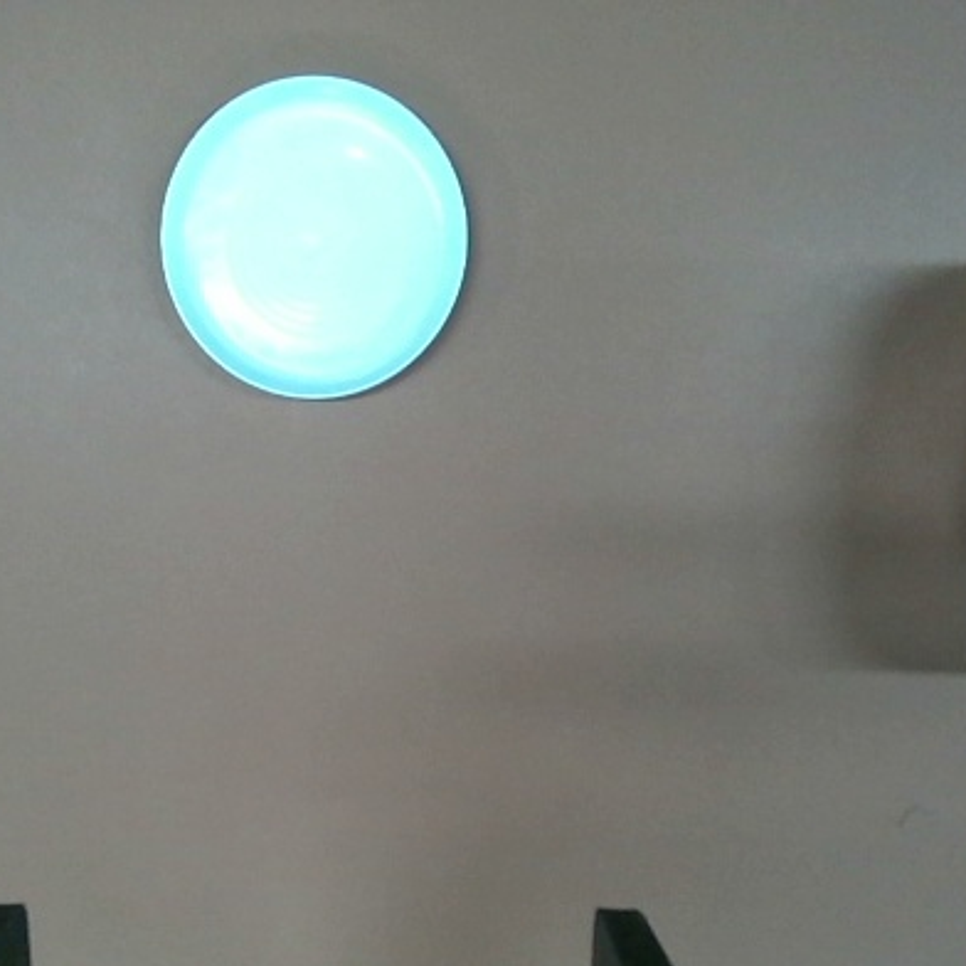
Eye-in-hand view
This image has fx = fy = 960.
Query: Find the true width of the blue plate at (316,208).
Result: about 18.5 cm
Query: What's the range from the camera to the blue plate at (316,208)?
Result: about 58.2 cm
